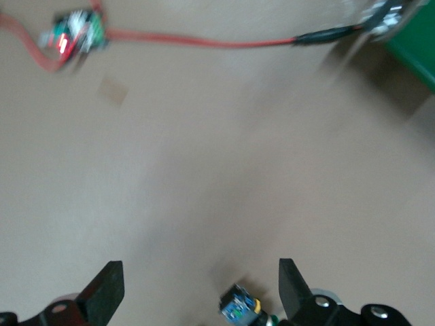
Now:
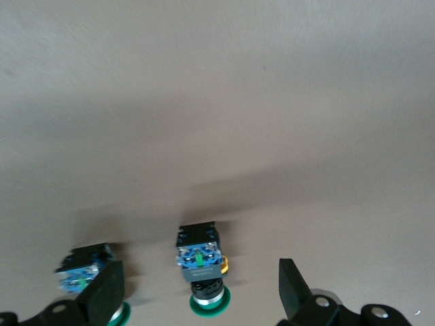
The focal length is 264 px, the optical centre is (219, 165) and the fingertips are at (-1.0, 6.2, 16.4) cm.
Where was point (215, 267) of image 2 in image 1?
[249, 312]
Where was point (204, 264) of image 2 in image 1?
[242, 314]
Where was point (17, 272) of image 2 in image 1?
out of view
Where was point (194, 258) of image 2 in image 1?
[234, 314]
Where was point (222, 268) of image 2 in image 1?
[254, 310]
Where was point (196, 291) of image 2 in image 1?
out of view
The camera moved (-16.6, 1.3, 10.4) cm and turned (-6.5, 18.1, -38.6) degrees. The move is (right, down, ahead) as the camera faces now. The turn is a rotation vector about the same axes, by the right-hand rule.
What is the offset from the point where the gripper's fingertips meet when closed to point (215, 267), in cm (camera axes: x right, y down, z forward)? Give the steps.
In image 1: (249, 312)
Lens distortion: small
With the camera's turn undone = (249, 312) rotated by (6.5, -18.1, 38.6) degrees = (80, 244)
Parallax in x = 80 - 215 = -135 px
Pixels from centre = 80 - 219 = -139 px
Depth = (focal length * move right - pixels from centre * move ahead) / parallax = (264 * (-16.6) - (-139) * 10.4) / (-135) = (-4382.4 - (-1445.6)) / (-135) = -2936.8 / (-135) = 21.8 cm
Right of the camera = (x - centre x) * depth / focal length = (215 - 219) * 21.8 / 264 = -0.3 cm
Down from the camera = (y - centre y) * depth / focal length = (267 - 165) * 21.8 / 264 = 8.4 cm
Offset = (right, down, depth) - fingertips = (-0.3, 8.4, 21.8) - (-1.0, 6.2, 16.4) = (0.7, 2.2, 5.4) cm
Between the fingers? no
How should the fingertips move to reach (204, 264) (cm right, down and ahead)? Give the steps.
In image 1: (242, 314)
Lens distortion: small
With the camera's turn undone = (242, 314) rotated by (6.5, -18.1, 38.6) degrees = (72, 242)
Parallax in x = 72 - 204 = -132 px
Pixels from centre = 72 - 219 = -147 px
Depth = (focal length * move right - pixels from centre * move ahead) / parallax = (264 * (-16.6) - (-147) * 10.4) / (-132) = (-4382.4 - (-1528.8)) / (-132) = -2853.6 / (-132) = 21.6 cm
Right of the camera = (x - centre x) * depth / focal length = (204 - 219) * 21.6 / 264 = -1.2 cm
Down from the camera = (y - centre y) * depth / focal length = (264 - 165) * 21.6 / 264 = 8.1 cm
Offset = (right, down, depth) - fingertips = (-1.2, 8.1, 21.6) - (-1.0, 6.2, 16.4) = (-0.2, 1.9, 5.2) cm
Between the fingers? no
